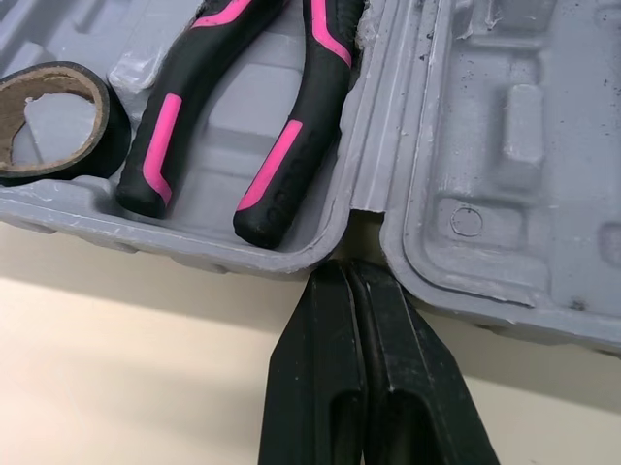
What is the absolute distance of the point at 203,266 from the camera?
95 mm

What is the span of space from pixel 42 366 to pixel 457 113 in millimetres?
132

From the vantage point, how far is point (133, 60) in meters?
0.110

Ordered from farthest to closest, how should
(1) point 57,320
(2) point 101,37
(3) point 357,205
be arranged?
(2) point 101,37, (1) point 57,320, (3) point 357,205

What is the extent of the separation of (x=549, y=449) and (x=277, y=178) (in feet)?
0.278

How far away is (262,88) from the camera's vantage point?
0.377 feet

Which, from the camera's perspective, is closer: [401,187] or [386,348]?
[386,348]

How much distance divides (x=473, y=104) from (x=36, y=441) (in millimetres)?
144

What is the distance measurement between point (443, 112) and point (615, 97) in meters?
0.049

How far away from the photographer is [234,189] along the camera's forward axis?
104mm

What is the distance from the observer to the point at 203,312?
100mm

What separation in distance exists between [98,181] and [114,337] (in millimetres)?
42

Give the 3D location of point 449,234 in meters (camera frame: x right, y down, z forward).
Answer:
(0.033, 0.000, 0.092)

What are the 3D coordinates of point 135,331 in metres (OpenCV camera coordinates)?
(-0.047, 0.026, 0.101)

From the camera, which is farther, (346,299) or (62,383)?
(62,383)

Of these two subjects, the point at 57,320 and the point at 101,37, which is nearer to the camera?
the point at 57,320

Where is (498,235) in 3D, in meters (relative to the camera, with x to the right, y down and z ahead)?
(0.045, 0.000, 0.092)

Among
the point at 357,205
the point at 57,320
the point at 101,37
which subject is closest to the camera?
the point at 357,205

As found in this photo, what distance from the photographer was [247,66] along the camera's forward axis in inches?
4.71

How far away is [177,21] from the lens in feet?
0.379

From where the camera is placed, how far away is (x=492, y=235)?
0.092m

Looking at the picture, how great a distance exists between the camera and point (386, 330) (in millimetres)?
67

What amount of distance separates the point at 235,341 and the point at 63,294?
53 mm
